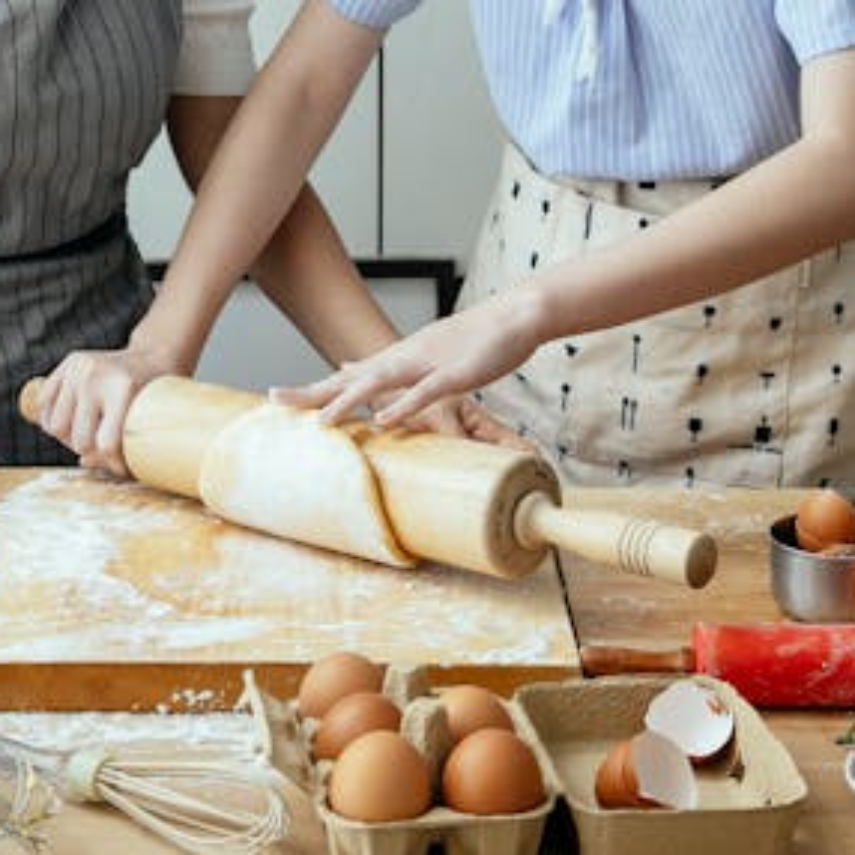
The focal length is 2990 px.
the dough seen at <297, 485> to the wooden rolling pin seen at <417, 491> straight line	9 cm
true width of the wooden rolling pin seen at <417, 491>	7 cm
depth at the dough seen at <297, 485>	184 cm
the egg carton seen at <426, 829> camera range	146 cm
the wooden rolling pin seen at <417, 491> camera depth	179 cm
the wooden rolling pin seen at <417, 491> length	42 cm
